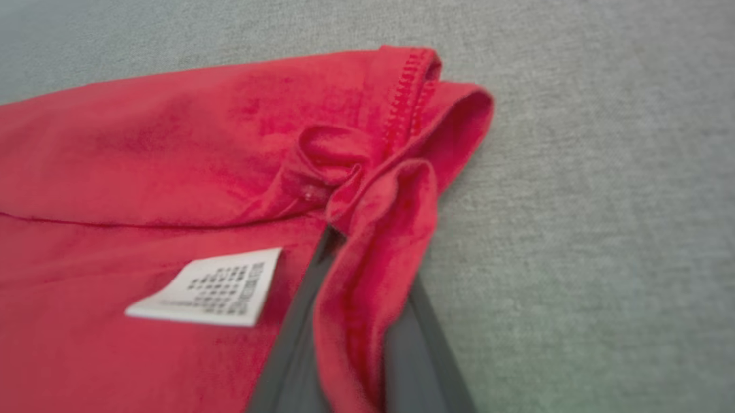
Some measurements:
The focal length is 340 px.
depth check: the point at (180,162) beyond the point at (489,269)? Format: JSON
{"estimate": true}

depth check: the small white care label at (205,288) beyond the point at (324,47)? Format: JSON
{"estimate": false}

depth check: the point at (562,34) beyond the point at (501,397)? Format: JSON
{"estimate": true}

